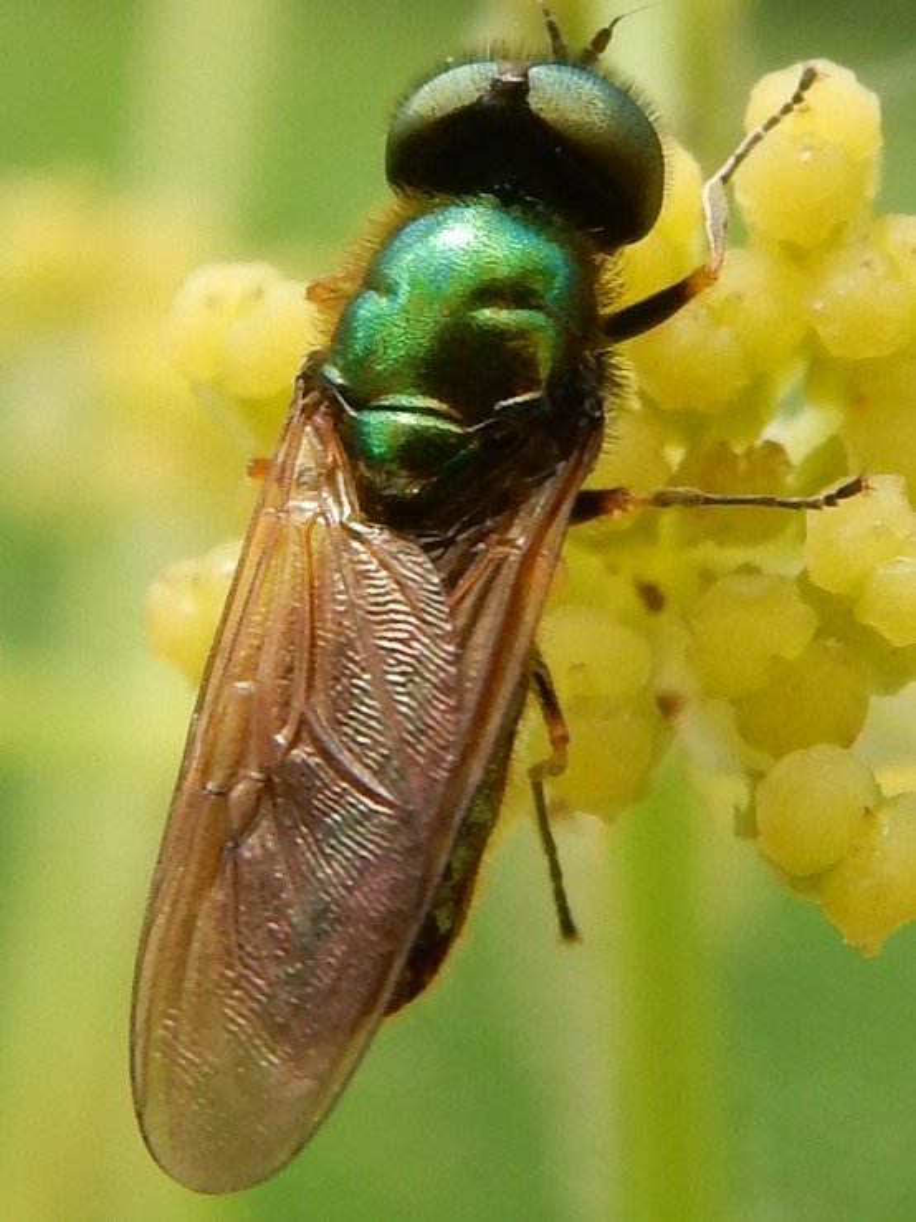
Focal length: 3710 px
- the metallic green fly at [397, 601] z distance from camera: 0.03 meters
